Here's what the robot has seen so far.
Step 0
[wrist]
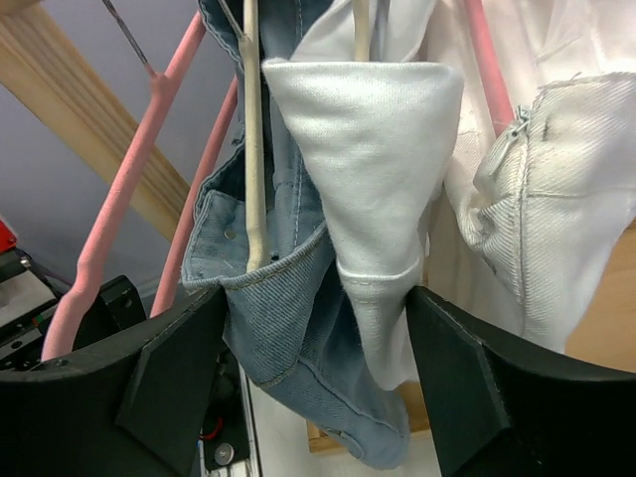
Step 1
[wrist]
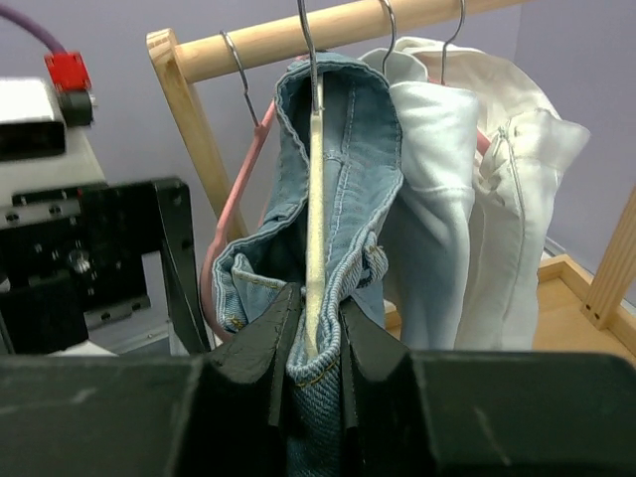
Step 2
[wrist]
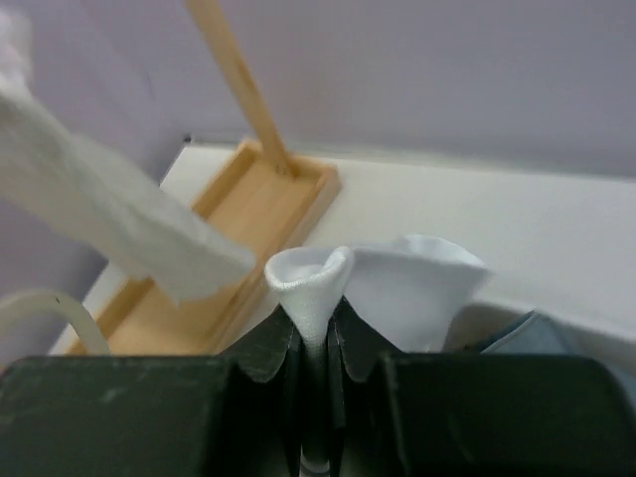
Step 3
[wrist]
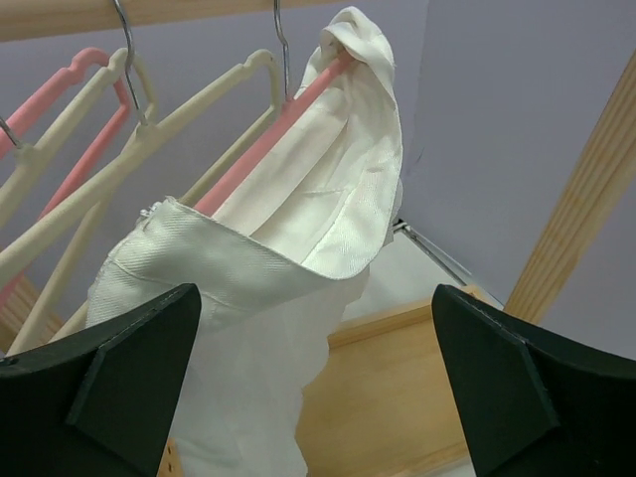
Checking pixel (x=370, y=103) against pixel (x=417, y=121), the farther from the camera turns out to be pixel (x=417, y=121).
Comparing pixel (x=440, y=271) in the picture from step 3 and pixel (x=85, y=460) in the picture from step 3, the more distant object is pixel (x=440, y=271) in the picture from step 3.
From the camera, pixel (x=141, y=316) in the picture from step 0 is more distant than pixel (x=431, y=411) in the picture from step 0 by 16.7 centimetres.
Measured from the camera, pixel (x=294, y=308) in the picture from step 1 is 11.6 centimetres away.
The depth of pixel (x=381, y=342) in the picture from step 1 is 8.7 centimetres.
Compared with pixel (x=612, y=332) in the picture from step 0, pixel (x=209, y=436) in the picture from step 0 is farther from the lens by 7.8 centimetres.
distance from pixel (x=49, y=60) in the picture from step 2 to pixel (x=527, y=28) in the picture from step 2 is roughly 78.6 centimetres
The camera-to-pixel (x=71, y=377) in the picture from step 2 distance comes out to 3.2 centimetres.
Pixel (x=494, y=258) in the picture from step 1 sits 25.8 centimetres from the camera.
